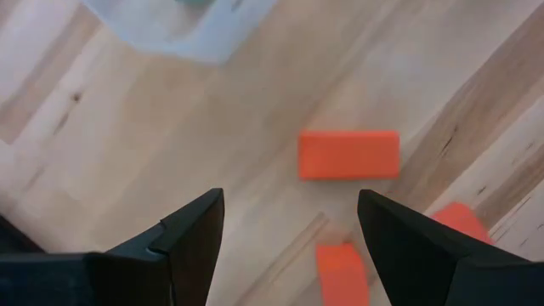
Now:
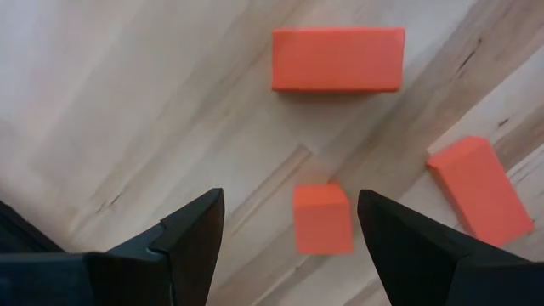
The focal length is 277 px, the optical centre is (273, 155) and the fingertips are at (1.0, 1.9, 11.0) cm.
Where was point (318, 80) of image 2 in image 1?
[335, 171]
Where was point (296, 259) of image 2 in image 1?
out of view
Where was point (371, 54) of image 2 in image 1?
[375, 152]
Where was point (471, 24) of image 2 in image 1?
[446, 118]
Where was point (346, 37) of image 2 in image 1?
[356, 141]
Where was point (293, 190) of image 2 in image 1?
[315, 249]
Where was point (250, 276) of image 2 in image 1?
out of view
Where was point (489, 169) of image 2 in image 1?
[473, 229]
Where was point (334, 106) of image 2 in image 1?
[346, 182]
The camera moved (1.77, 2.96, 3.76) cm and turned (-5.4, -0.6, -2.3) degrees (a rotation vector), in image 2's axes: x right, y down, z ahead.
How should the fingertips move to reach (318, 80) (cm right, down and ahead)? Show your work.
Match in image 1: (335, 171)
Lens distortion: small
With the camera's turn undone = (335, 171) rotated by (5.4, 0.6, 2.3) degrees = (338, 147)
Disparity in y = 147 − 80 = 67 px
Pixels from centre = 147 − 155 = -8 px
Depth = (focal length × move down − pixels from centre × move ahead) ÷ disparity = (277 × 2.96 − (-8) × 3.76) ÷ 67 = (819.92 − (-30.08)) ÷ 67 = 850 ÷ 67 = 12.7 cm
Right of the camera = (x − centre x) × depth ÷ focal length = (318 − 273) × 12.7 ÷ 277 = 2.1 cm
Down from the camera = (y − centre y) × depth ÷ focal length = (80 − 155) × 12.7 ÷ 277 = -3.4 cm
From the fingertips = (right, down, depth) − fingertips = (2.1, -3.4, 12.7) − (1.0, 1.9, 11.0) = (1.1, -5.3, 1.7) cm
If I closed now, would that point be between the fingertips? no
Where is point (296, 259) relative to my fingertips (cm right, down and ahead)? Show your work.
Match in image 1: out of view, so can't triangulate
Depth by eye ≈ 17.2 cm
Right of the camera = (x − centre x) × depth ÷ focal length = (296 − 273) × 17.2 ÷ 277 = 1.4 cm
Down from the camera = (y − centre y) × depth ÷ focal length = (259 − 155) × 17.2 ÷ 277 = 6.5 cm
From the fingertips = (right, down, depth) − fingertips = (1.4, 6.5, 17.2) − (1.0, 1.9, 11.0) = (0.4, 4.6, 6.2) cm
If I closed now, would that point be between the fingertips? no
